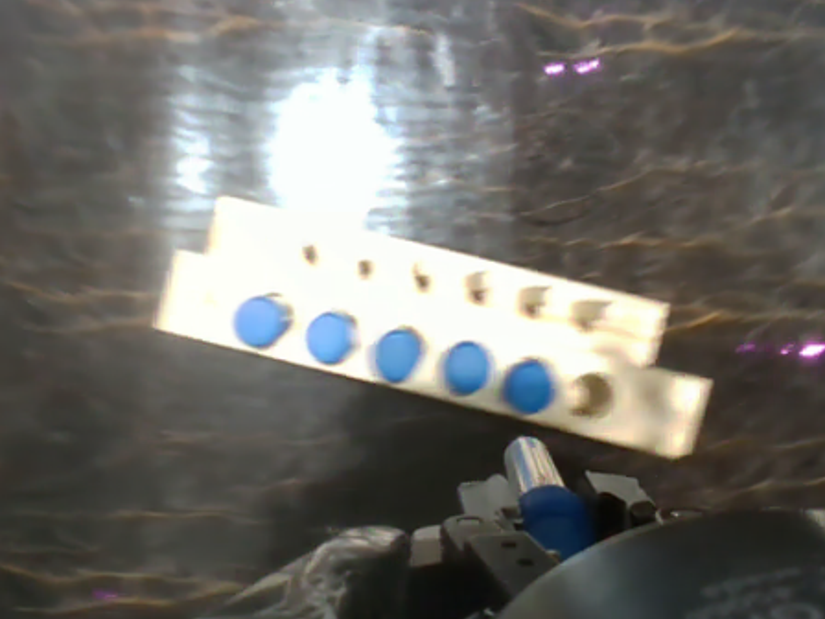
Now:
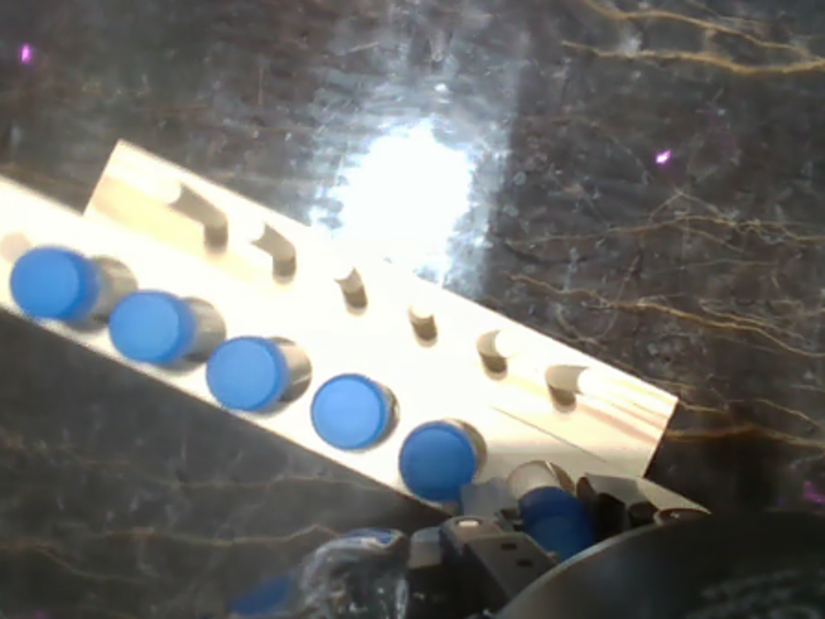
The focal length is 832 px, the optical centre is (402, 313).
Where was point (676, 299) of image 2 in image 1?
[651, 232]
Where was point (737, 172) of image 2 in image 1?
[681, 128]
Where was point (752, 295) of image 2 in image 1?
[705, 218]
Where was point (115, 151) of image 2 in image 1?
[217, 203]
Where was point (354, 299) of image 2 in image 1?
[421, 280]
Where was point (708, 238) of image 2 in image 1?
[668, 182]
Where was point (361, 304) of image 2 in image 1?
[426, 283]
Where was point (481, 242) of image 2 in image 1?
[505, 218]
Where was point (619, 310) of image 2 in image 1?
[611, 248]
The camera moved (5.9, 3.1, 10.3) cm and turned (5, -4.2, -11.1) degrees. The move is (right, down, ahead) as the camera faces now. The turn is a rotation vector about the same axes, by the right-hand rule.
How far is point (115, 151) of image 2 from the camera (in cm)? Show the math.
Same point in image 1: (217, 203)
Lens distortion: small
Without the rotation = (217, 203) rotated by (-5, 4.2, 11.1) degrees = (298, 250)
Shift in x = 298 − 115 = 183 px
Pixels from centre = 298 − 402 = -104 px
Depth = (focal length × move right − pixels from centre × move ahead) ÷ shift = (832 × 5.9 − (-104) × 10.3) ÷ 183 = (4908.8 − (-1071.2)) ÷ 183 = 5980 ÷ 183 = 32.7 cm
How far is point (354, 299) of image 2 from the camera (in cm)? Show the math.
Same point in image 1: (421, 280)
Lens distortion: small
Without the rotation = (421, 280) rotated by (-5, 4.2, 11.1) degrees = (481, 362)
Shift in x = 481 − 354 = 127 px
Pixels from centre = 481 − 402 = 79 px
Depth = (focal length × move right − pixels from centre × move ahead) ÷ shift = (832 × 5.9 − 79 × 10.3) ÷ 127 = (4908.8 − 813.7) ÷ 127 = 4095.1 ÷ 127 = 32.2 cm
